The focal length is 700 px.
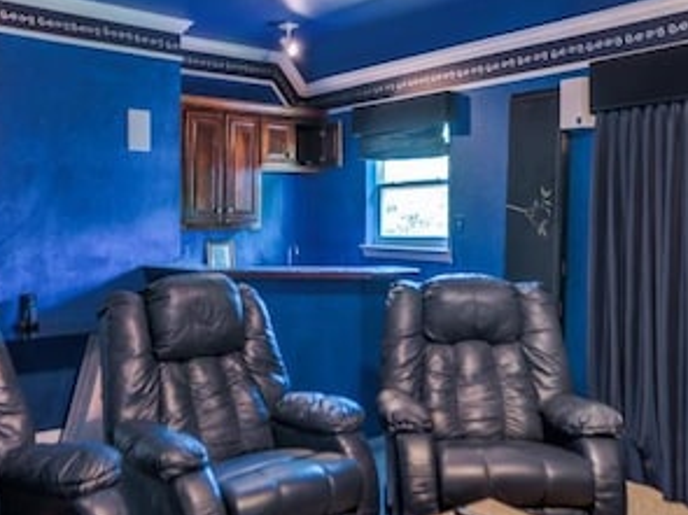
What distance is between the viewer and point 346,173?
5.91m

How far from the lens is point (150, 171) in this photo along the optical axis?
15.8ft

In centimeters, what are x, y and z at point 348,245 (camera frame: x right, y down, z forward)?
(2, -12, 590)

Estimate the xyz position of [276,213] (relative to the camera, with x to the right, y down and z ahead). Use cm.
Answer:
(-61, -41, 611)

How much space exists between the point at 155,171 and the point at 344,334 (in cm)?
178

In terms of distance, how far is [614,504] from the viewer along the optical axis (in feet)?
9.65

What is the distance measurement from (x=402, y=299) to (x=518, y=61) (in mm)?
1941

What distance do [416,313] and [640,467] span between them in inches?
61.2

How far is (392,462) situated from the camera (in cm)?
296

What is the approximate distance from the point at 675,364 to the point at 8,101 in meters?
4.09

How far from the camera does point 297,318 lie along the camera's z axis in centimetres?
433

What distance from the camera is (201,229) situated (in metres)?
5.47

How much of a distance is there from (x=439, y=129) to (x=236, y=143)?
164 cm

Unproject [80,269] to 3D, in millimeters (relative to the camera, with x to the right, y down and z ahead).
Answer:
(-1746, 67, 4542)

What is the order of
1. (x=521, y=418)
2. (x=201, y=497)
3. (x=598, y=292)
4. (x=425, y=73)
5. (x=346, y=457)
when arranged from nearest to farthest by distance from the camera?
(x=201, y=497), (x=346, y=457), (x=521, y=418), (x=598, y=292), (x=425, y=73)

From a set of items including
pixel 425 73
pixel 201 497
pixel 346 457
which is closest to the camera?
pixel 201 497

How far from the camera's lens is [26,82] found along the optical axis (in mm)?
4237

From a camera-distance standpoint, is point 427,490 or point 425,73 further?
point 425,73

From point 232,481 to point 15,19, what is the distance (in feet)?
10.7

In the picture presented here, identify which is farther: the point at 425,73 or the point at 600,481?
the point at 425,73

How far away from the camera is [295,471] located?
2622 millimetres

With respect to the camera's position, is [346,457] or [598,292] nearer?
[346,457]

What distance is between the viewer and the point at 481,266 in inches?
189
